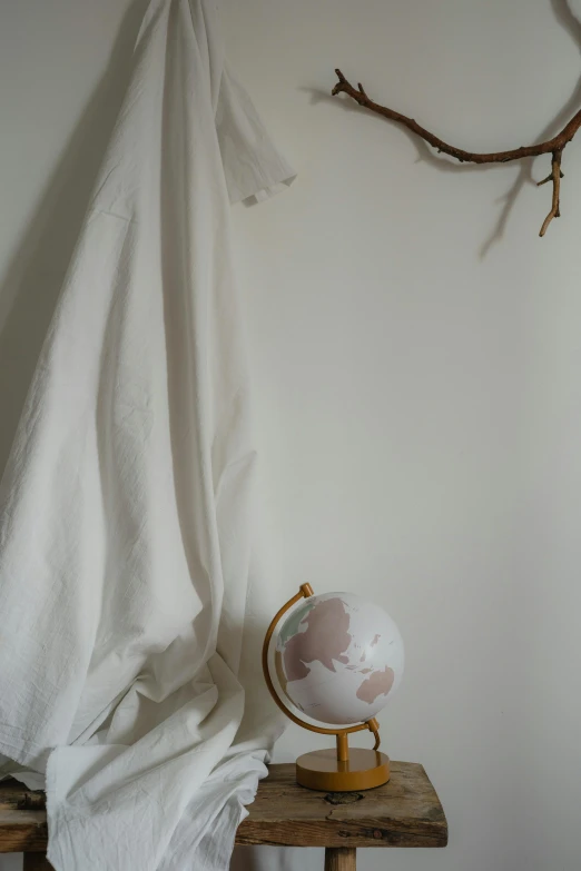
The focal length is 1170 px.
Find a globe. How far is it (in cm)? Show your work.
Location: (338, 657)
Opposite edges: (311, 596), (366, 720)
Size in pixels = √((366 - 311)² + (720 - 596)²) = 136 px
True size ≈ 13.3 cm
Depth = focal length × true size / size in pixels = 1170 × 13.3 / 136 = 114.4 cm
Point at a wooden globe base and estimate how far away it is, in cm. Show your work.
Location: (344, 771)
Opposite edges: (296, 771), (389, 769)
Size in pixels = √((389 - 296)² + (771 - 769)²) = 93 px
True size ≈ 9.2 cm
Depth = focal length × true size / size in pixels = 1170 × 9.2 / 93 = 115.7 cm
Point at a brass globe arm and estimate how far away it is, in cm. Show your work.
Location: (283, 706)
Opposite edges: (274, 617), (347, 755)
Size in pixels = √((347 - 274)² + (755 - 617)²) = 156 px
True size ≈ 16.1 cm
Depth = focal length × true size / size in pixels = 1170 × 16.1 / 156 = 120.8 cm
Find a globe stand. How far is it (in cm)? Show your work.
Location: (330, 760)
Opposite edges: (272, 622), (356, 789)
Size in pixels = √((356 - 272)² + (789 - 622)²) = 187 px
True size ≈ 18.6 cm
Depth = focal length × true size / size in pixels = 1170 × 18.6 / 187 = 116.4 cm
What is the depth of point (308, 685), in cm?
114.1
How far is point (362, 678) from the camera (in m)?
1.14
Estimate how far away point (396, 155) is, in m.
1.40
